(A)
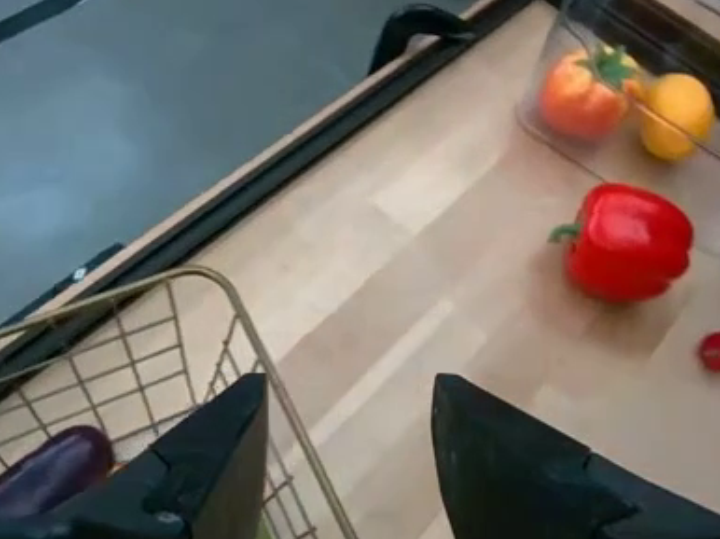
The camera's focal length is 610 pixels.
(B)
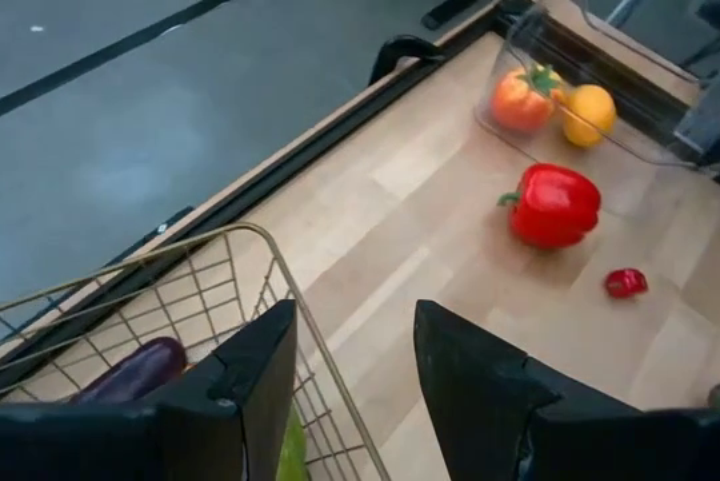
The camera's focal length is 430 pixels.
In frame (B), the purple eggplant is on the left.
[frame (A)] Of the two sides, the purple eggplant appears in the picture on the left.
